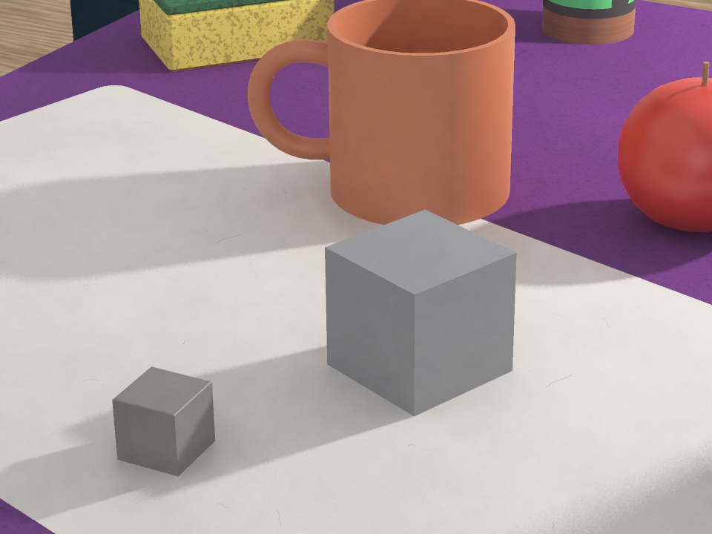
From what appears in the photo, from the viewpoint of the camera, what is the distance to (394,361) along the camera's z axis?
62.5 cm

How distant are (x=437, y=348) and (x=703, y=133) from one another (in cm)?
17.3

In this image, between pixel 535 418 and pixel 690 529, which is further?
pixel 535 418

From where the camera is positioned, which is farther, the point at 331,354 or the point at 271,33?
the point at 271,33

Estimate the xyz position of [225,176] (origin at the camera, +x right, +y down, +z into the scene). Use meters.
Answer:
(-0.061, -0.042, 0.817)

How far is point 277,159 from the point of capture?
83.5cm

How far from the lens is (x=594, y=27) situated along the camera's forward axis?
0.97 meters

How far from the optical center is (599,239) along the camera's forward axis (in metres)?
0.75

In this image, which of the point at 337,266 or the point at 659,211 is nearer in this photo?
the point at 337,266

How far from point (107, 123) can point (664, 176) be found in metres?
0.30

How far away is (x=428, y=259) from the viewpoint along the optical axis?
2.059ft

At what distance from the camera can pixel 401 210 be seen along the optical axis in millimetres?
762

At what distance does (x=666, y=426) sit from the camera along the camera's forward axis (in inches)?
24.35

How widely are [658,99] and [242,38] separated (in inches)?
11.26

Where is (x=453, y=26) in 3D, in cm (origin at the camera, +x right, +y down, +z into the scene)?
(4.5, -11.0, 80.2)

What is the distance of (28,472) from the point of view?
597mm

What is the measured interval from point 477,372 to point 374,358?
0.04m
